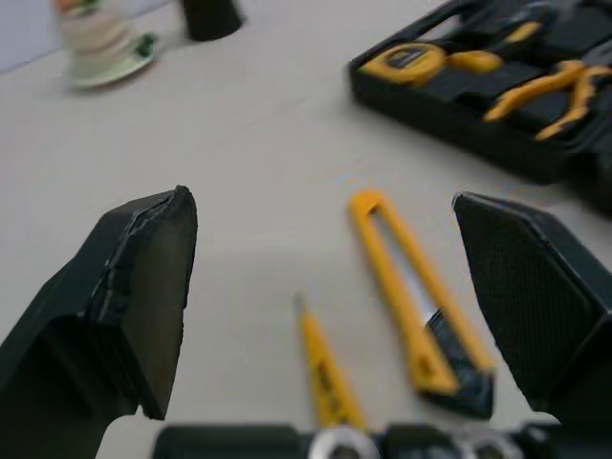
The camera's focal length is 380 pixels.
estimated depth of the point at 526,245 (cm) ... 6.8
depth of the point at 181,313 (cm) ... 8.3
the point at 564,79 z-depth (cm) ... 27.9
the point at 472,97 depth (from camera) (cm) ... 28.5
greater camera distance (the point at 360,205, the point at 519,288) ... point at 360,205
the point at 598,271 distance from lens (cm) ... 6.0
